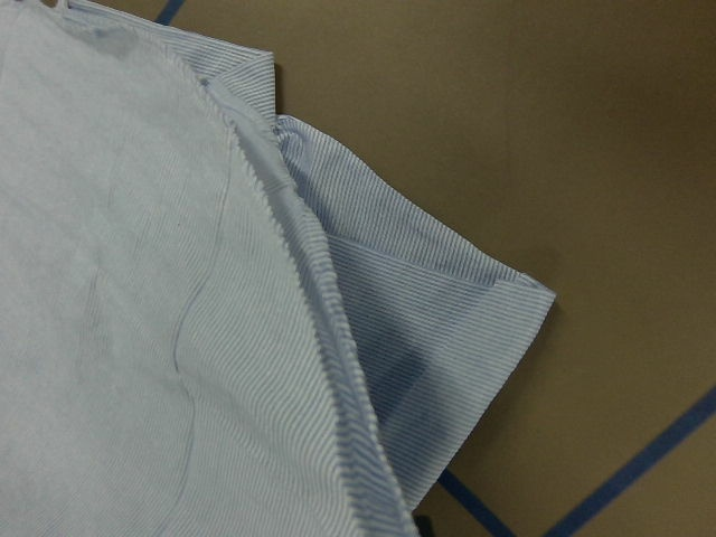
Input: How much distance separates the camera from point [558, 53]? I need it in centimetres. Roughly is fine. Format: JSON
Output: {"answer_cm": 28}
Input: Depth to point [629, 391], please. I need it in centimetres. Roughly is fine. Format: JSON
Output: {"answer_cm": 26}
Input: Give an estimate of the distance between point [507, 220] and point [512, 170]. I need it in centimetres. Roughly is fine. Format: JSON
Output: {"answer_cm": 3}
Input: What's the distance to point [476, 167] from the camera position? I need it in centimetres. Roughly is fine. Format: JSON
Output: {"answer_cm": 29}
